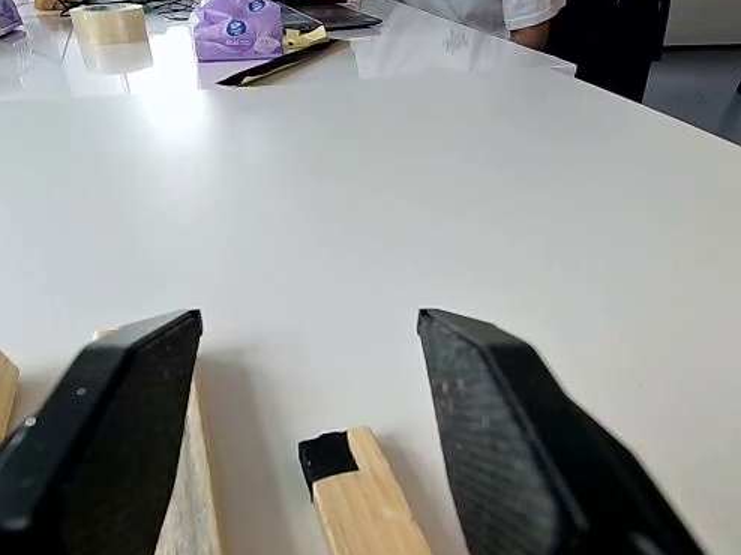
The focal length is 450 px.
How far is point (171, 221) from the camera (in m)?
0.265
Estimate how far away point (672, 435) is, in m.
0.146
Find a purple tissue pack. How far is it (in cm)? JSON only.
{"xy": [239, 27], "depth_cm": 57.2}
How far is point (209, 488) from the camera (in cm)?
12.4
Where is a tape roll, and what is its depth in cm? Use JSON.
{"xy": [119, 23], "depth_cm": 69.2}
